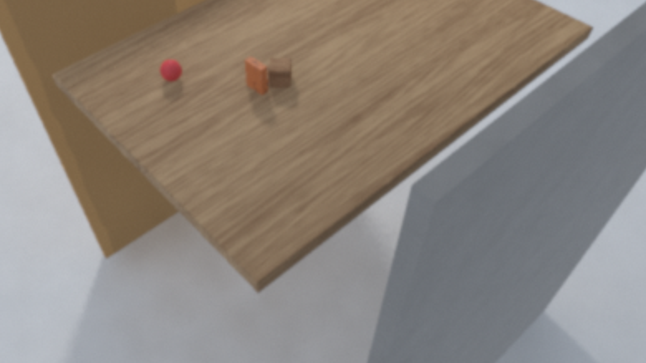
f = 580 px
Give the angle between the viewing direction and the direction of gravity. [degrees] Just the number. 40
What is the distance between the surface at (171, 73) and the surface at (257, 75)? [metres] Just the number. 0.159
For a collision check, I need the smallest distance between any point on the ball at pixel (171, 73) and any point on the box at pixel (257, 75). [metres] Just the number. 0.119
